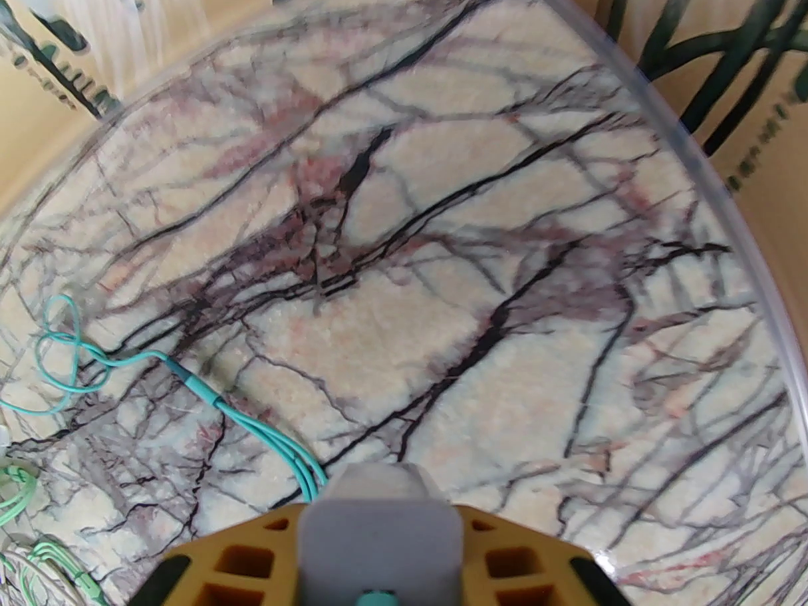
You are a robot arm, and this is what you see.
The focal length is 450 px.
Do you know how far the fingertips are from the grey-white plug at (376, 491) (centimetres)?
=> 2.0 centimetres
